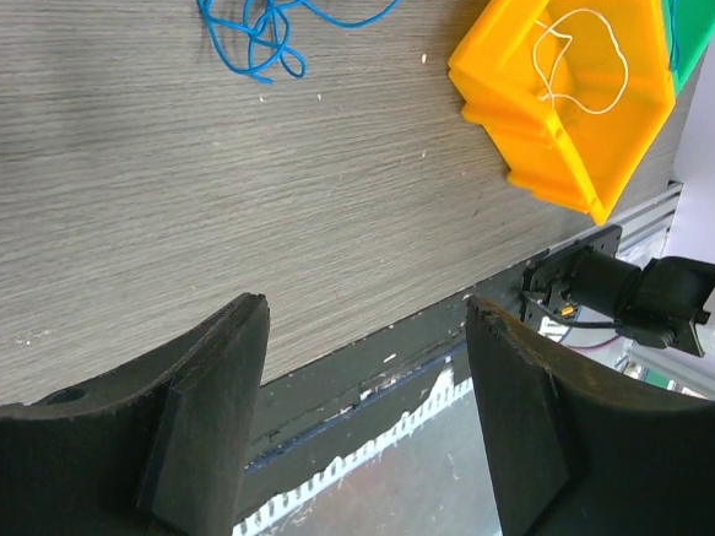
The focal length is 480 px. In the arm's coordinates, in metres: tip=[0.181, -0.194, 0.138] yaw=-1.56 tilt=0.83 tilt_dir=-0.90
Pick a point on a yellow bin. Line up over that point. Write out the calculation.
Yellow bin: at (575, 156)
Going straight down, the gripper lands at: (200, 204)
Offset right in the picture: about 0.213 m
Offset up in the picture: about 0.007 m
Picture right, in the arm's axes = (cos(yaw), sin(yaw)) = (cos(-1.56), sin(-1.56)) = (0.011, -1.000)
Picture up, in the arm's axes = (-sin(yaw), cos(yaw)) = (1.000, 0.011)
Move = offset right * picture right + offset up * picture up = 0.213 * (0.011, -1.000) + 0.007 * (1.000, 0.011) = (0.009, -0.213) m
Target = tip + move = (0.181, -0.194) + (0.009, -0.213) = (0.190, -0.407) m
Distance to move = sqrt(0.009^2 + (-0.213)^2) = 0.213 m
Lined up before the move (within 0.02 m)? 0.213 >= 0.02, so no
